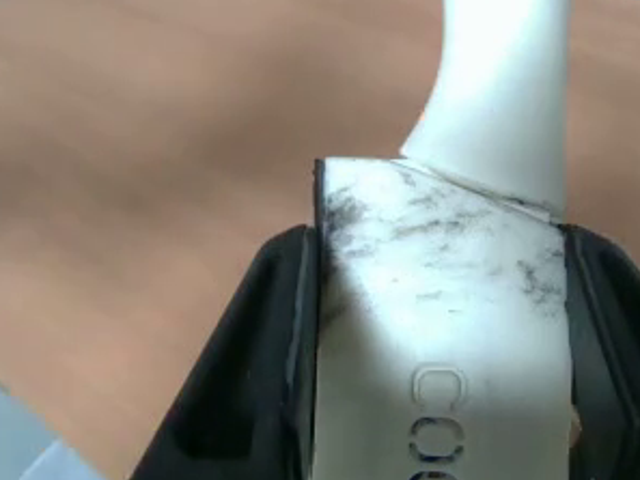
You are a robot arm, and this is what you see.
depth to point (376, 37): 70 cm
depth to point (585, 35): 62 cm
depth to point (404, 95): 64 cm
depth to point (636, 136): 55 cm
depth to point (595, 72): 60 cm
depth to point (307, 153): 65 cm
